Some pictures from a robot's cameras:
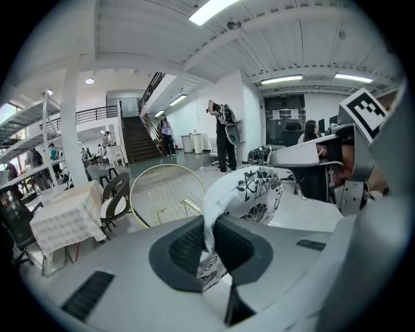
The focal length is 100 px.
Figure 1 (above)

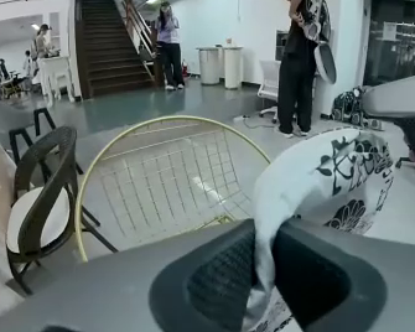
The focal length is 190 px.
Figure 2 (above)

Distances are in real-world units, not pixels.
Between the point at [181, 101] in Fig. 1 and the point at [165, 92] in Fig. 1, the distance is 1.35 m.
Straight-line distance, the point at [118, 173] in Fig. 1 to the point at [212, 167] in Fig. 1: 2.64 m.
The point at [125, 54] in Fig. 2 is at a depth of 3.60 m.
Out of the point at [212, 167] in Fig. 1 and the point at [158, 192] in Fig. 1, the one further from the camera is the point at [212, 167] in Fig. 1.
